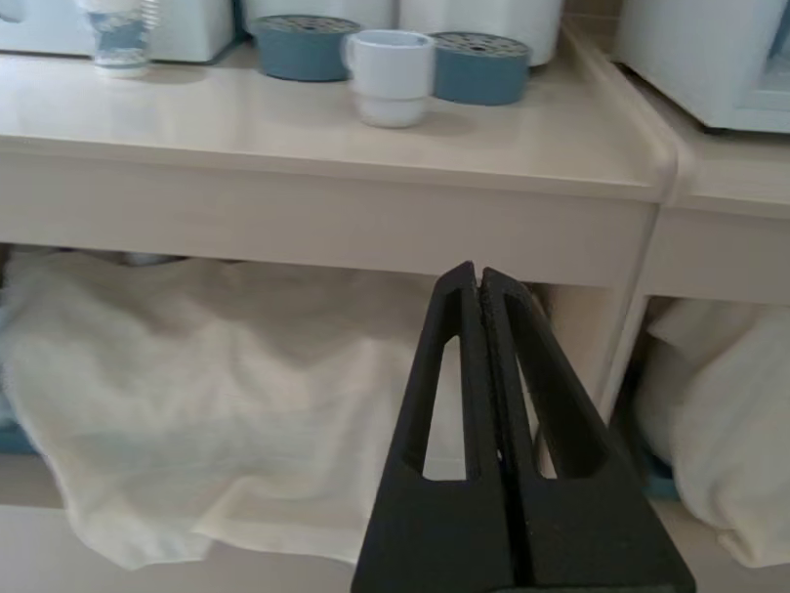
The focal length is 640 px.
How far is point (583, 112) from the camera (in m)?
0.681
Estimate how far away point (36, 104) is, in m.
0.582
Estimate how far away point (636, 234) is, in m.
0.556
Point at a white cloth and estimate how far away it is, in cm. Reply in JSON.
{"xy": [207, 384], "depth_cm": 79.0}
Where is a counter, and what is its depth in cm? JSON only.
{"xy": [188, 142], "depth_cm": 53.1}
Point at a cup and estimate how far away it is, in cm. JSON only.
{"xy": [390, 73], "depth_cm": 56.0}
